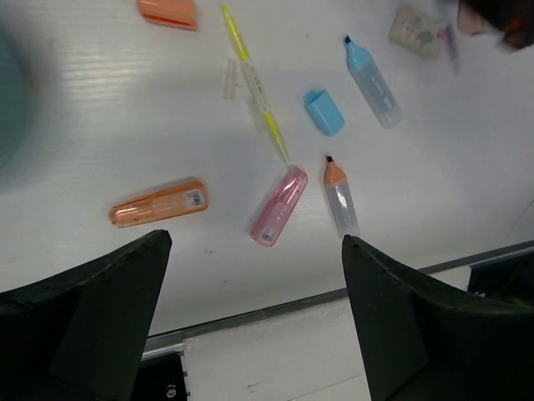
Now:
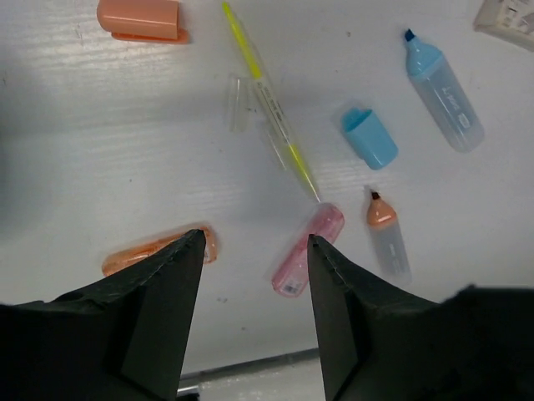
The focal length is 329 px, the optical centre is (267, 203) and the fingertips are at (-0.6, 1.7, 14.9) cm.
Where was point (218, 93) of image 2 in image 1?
[215, 70]
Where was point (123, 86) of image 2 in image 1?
[144, 59]
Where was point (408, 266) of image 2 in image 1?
[356, 220]
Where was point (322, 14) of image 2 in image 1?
[290, 20]
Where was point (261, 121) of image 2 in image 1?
[246, 94]
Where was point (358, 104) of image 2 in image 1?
[315, 86]
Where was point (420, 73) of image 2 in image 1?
[355, 65]
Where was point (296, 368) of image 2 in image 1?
[269, 322]
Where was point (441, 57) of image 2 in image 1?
[369, 56]
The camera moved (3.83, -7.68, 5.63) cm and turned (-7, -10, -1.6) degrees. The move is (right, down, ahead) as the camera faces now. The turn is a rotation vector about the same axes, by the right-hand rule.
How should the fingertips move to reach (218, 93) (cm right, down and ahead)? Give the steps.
In image 1: (215, 70)
Lens distortion: small
With the camera's turn undone = (215, 70) rotated by (7, 10, 1.6) degrees = (276, 22)
Shift in y = 22 - 93 = -71 px
Pixels from centre = 22 - 203 = -181 px
Depth = (focal length × move down - pixels from centre × move ahead) / shift = (329 × (-7.68) - (-181) × 5.63) / (-71) = (-2526.72 - (-1019.03)) / (-71) = -1507.69 / (-71) = 21.2 cm
Right of the camera = (x - centre x) × depth / focal length = (218 - 267) × 21.2 / 329 = -3.2 cm
Down from the camera = (y - centre y) × depth / focal length = (93 - 203) × 21.2 / 329 = -7.1 cm
Offset = (right, down, depth) - fingertips = (-3.2, -7.1, 21.2) - (-0.6, 1.7, 14.9) = (-2.6, -8.8, 6.3) cm
If I closed now, would that point be between the fingertips? no
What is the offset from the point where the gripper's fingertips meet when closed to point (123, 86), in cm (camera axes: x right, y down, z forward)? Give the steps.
In image 1: (144, 59)
Lens distortion: small
With the camera's turn undone = (144, 59) rotated by (7, 10, 1.6) degrees = (205, 14)
Shift in x = 205 - 123 = 82 px
Pixels from centre = 205 - 267 = -62 px
Depth = (focal length × move right - pixels from centre × move ahead) / shift = (329 × 3.83 - (-62) × 5.63) / 82 = (1260.07 - (-349.06)) / 82 = 1609.13 / 82 = 19.6 cm
Right of the camera = (x - centre x) × depth / focal length = (123 - 267) × 19.6 / 329 = -8.6 cm
Down from the camera = (y - centre y) × depth / focal length = (86 - 203) × 19.6 / 329 = -7.0 cm
Offset = (right, down, depth) - fingertips = (-8.6, -7.0, 19.6) - (-0.6, 1.7, 14.9) = (-8.0, -8.7, 4.7) cm
If I closed now, would that point be between the fingertips? no
